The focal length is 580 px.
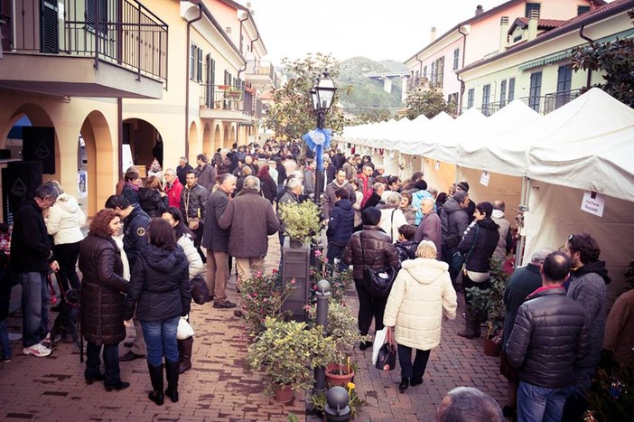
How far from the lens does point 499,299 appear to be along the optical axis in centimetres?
782

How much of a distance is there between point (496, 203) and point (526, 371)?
514 cm

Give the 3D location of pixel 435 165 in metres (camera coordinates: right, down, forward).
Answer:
(3.22, -1.23, 15.80)

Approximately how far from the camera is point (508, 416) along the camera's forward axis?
6160mm

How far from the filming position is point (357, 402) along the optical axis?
20.1 feet

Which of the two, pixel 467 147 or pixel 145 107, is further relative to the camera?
pixel 145 107

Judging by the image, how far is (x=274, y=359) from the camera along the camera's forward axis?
238 inches

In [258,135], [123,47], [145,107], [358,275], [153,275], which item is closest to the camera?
[153,275]

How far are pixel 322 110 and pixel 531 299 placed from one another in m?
6.80

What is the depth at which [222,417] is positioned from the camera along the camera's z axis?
5922mm

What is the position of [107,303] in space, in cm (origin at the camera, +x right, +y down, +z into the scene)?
(-215, 95, 598)

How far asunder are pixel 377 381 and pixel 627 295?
2.97 meters

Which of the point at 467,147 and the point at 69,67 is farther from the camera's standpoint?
the point at 467,147

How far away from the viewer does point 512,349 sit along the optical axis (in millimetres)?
4863

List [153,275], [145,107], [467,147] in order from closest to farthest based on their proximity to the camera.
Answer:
[153,275] < [467,147] < [145,107]

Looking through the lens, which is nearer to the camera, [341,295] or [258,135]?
[341,295]

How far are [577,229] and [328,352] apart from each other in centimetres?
382

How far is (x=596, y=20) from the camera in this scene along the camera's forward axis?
1827cm

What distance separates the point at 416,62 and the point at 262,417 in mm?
50366

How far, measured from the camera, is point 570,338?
4.82 meters

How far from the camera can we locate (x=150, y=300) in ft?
18.6

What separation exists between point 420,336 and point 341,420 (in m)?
1.28

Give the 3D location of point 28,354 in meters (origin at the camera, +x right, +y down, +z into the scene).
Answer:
(-3.54, 1.76, 7.15)
